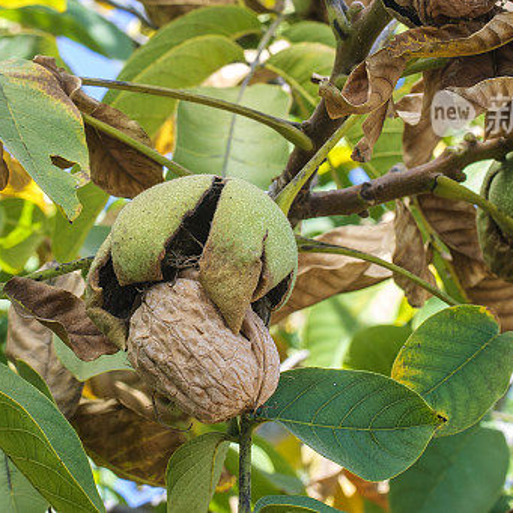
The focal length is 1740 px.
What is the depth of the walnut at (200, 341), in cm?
39.9
